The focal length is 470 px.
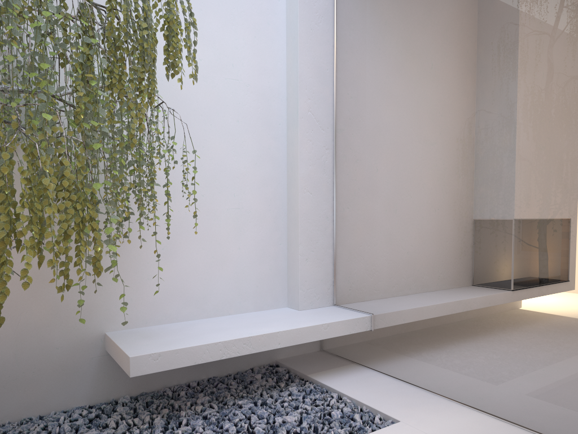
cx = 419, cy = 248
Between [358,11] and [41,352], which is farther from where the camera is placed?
[358,11]

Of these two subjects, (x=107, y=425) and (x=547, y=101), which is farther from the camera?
(x=107, y=425)

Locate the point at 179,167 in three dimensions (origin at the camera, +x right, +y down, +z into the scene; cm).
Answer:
(-157, -52, 304)

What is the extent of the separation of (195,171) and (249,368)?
157 cm

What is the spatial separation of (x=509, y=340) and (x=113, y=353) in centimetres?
217

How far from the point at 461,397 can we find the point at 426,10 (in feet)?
7.38

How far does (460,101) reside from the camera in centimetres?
261

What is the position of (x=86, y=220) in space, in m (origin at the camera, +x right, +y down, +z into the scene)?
(-1.15, -0.10, 1.61)

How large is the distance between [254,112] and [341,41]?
806 millimetres

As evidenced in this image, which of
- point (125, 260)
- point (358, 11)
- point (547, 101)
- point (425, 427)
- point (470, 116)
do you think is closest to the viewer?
point (547, 101)

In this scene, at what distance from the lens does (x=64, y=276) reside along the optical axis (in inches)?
61.7

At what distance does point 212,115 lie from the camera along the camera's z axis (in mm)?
3159

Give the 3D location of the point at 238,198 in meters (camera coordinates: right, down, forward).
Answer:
(-1.29, -0.36, 3.30)

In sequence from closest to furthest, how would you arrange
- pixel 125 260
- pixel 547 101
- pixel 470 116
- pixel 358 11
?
pixel 547 101, pixel 470 116, pixel 125 260, pixel 358 11

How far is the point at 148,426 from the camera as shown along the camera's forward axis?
8.12 feet

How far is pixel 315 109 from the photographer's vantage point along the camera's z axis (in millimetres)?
3455

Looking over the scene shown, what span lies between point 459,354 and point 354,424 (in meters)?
0.67

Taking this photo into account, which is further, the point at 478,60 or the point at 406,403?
the point at 406,403

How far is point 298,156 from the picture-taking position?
3395mm

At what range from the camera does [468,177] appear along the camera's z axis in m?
2.58

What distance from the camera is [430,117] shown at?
2791mm

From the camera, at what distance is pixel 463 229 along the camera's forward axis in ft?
8.61

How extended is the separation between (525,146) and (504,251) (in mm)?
527
